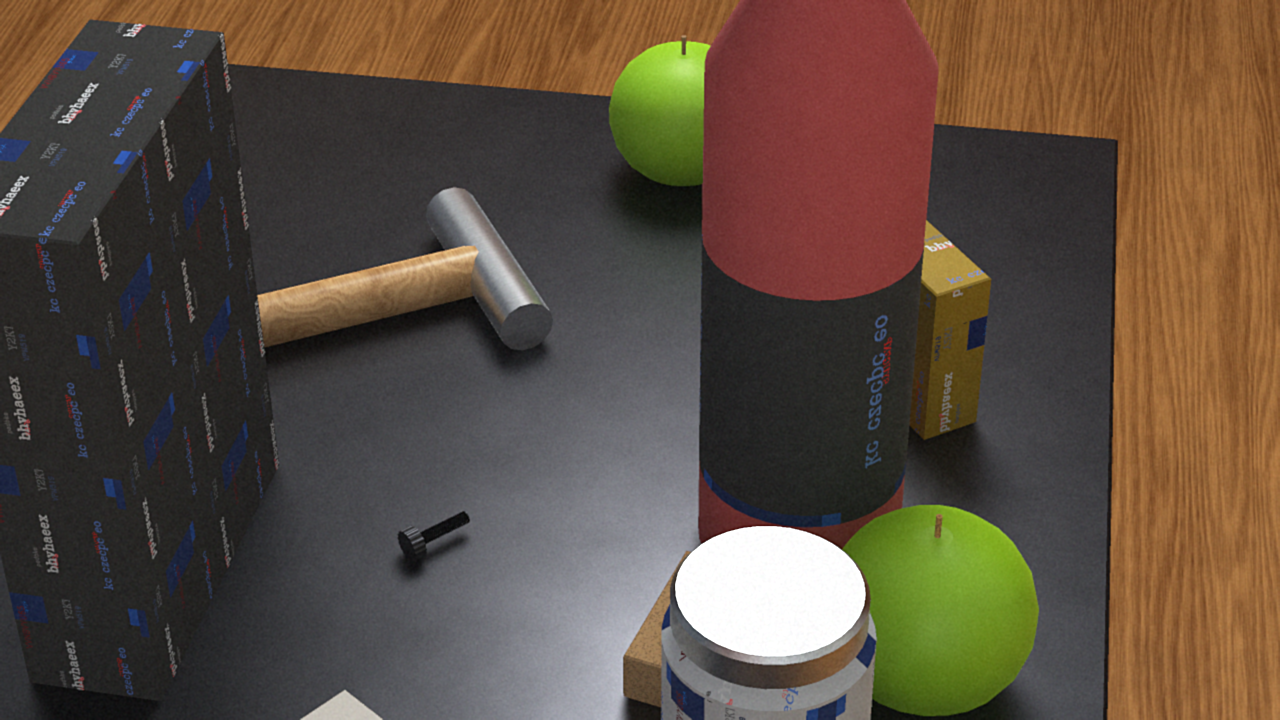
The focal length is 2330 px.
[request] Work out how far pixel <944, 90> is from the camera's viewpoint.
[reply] About 98.6 inches.
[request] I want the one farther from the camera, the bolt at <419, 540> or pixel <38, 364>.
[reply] The bolt at <419, 540>.
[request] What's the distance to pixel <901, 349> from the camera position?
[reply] About 36.4 inches.
